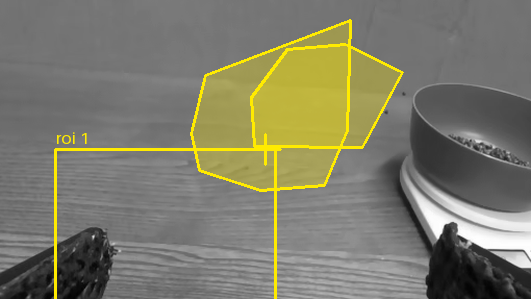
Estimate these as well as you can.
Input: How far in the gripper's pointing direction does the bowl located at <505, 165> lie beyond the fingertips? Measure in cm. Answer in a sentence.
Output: The axial distance from the jaws to the bowl located at <505, 165> is 15.3 centimetres.
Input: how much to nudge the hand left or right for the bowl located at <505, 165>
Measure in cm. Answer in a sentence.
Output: The lateral move that lines the hand up with the bowl located at <505, 165> is 18.1 centimetres right.
